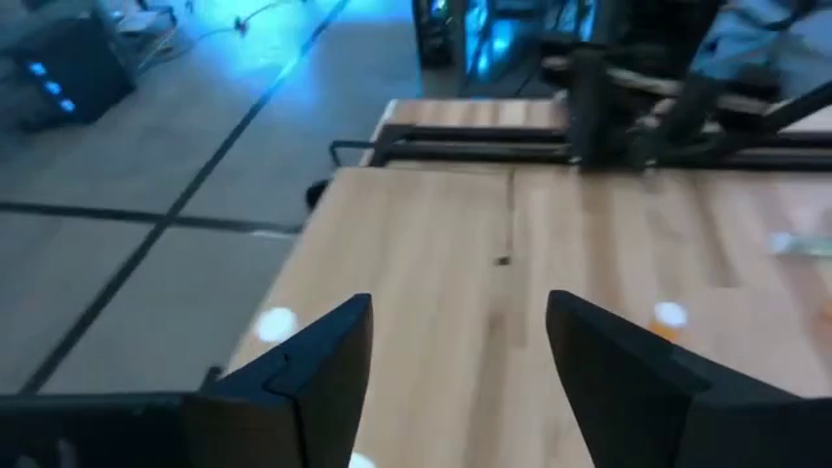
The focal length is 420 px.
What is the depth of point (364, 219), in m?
0.430
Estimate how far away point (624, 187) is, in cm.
62.6
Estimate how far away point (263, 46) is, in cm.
310.3
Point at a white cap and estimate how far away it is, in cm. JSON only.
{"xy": [671, 313], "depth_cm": 41.7}
